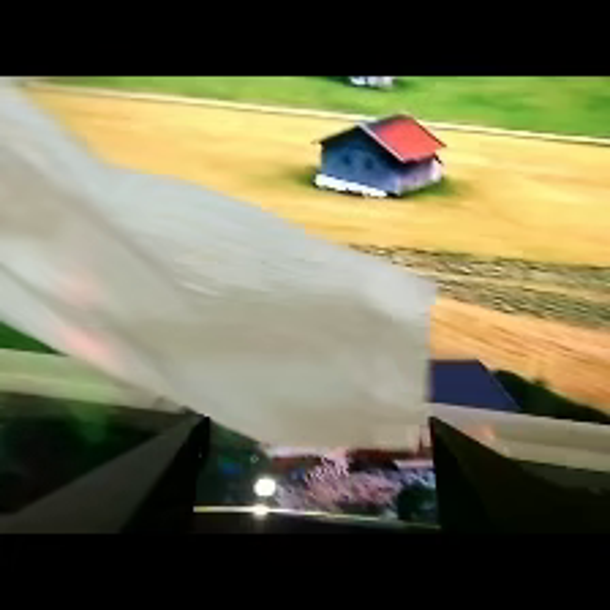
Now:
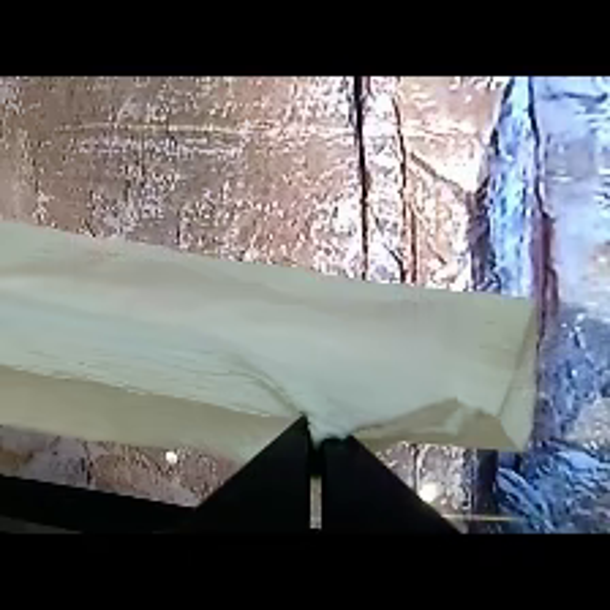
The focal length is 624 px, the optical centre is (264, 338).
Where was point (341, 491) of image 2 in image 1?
on the gripper
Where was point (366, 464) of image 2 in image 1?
on the gripper
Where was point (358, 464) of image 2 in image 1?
on the gripper
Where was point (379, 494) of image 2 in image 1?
on the gripper
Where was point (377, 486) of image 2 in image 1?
on the gripper
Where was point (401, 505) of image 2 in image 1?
on the gripper
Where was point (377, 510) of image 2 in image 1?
on the gripper
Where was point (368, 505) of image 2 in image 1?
on the gripper
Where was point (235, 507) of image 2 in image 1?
on the gripper
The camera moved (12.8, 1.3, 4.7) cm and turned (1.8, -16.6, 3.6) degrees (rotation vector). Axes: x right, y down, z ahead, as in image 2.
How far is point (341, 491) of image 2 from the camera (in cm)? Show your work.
In image 1: it moves with the camera, so can't triangulate
Estimated depth: about 12.1 cm
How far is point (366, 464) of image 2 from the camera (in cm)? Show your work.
In image 1: it moves with the camera, so can't triangulate
Estimated depth: about 13.2 cm
